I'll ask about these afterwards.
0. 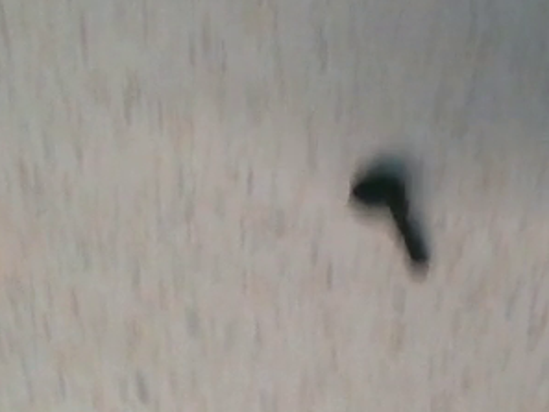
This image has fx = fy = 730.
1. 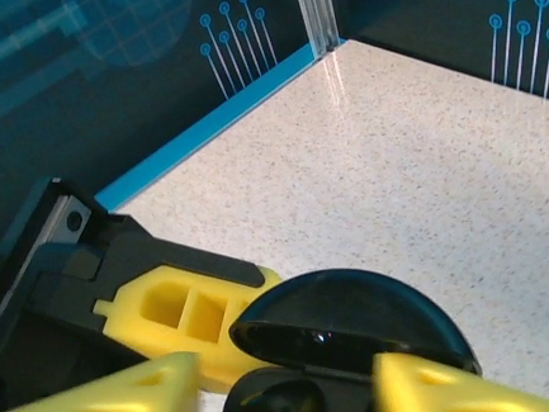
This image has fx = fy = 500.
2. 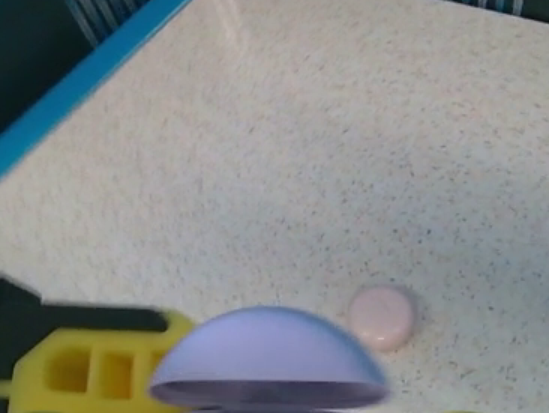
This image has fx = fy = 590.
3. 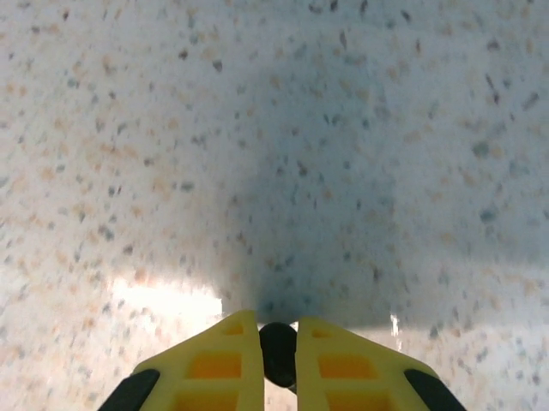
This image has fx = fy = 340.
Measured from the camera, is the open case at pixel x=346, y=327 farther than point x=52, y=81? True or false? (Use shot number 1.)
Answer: False
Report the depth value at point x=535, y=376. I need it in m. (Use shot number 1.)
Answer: Close to 0.402 meters.
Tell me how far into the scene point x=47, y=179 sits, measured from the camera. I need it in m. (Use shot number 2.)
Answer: It's roughly 0.626 meters from the lens.
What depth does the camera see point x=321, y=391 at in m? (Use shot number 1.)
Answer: The camera is 0.095 meters from point x=321, y=391.
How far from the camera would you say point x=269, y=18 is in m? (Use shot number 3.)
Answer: I'd estimate 0.076 meters.
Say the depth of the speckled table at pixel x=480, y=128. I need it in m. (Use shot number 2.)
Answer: It's roughly 0.537 meters from the lens.
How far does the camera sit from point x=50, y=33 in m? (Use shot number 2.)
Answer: Close to 0.706 meters.
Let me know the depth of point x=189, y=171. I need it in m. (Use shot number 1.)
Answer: 0.710 meters or so.
